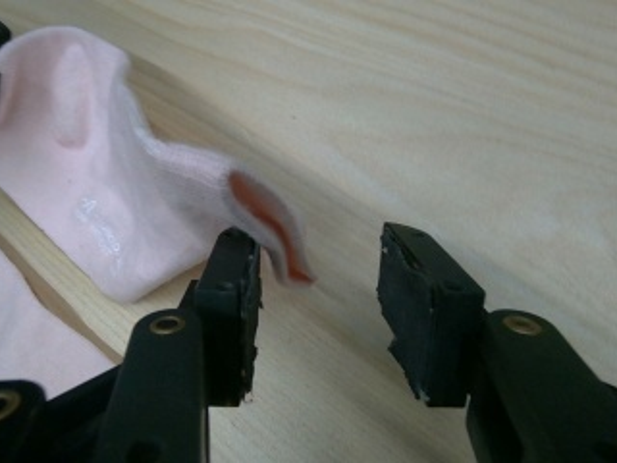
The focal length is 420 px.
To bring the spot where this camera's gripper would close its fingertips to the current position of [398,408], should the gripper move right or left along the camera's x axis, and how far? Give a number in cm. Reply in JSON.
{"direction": "right", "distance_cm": 2.3}

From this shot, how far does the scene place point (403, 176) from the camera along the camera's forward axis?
5.62 inches

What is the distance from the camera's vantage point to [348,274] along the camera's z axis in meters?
0.136

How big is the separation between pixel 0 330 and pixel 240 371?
13.0cm

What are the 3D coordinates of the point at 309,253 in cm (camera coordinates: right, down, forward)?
(0.0, 0.7, 14.0)

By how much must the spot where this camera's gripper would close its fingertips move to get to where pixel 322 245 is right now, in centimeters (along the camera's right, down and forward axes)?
(0.2, -0.2, 2.8)

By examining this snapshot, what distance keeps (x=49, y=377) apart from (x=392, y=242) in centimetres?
12.9

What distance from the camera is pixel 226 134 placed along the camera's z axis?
162mm

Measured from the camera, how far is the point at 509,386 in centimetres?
6.1

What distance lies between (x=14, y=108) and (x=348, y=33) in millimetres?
134

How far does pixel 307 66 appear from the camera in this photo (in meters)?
0.164

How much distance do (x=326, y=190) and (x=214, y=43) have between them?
8.7 centimetres

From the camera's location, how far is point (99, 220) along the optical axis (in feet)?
0.500

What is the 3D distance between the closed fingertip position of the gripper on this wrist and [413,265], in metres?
0.033

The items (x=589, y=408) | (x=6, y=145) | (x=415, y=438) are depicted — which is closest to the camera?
(x=589, y=408)

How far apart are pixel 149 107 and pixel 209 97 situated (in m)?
0.027

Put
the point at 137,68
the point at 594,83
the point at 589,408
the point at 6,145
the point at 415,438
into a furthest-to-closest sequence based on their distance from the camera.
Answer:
the point at 137,68, the point at 6,145, the point at 594,83, the point at 415,438, the point at 589,408

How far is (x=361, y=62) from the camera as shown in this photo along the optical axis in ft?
0.525

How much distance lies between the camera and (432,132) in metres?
0.146

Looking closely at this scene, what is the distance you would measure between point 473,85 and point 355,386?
0.108 m

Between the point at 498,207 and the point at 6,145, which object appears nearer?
the point at 498,207

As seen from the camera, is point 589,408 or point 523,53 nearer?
point 589,408

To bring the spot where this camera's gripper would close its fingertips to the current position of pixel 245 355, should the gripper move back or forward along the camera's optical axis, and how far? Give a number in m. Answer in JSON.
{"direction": "back", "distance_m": 0.037}

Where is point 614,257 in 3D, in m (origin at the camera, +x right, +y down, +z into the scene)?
(0.087, 0.007, 0.123)

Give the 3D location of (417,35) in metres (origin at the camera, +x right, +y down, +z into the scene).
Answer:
(0.041, -0.074, 0.159)

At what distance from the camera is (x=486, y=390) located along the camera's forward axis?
0.226 ft

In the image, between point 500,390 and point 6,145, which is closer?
point 500,390
